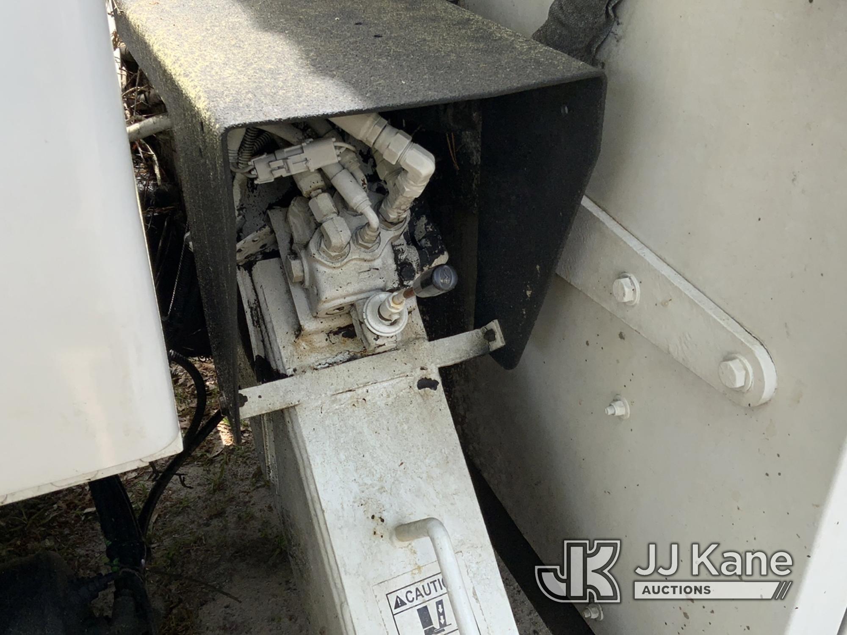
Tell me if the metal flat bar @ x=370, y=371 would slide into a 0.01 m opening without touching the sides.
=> Nope
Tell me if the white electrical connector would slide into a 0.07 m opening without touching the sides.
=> Yep
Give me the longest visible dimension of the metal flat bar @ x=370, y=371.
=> 0.34 m or so.
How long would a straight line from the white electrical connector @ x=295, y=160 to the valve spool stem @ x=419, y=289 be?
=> Approximately 0.24 m.
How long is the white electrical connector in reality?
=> I'd put the white electrical connector at 0.11 m.
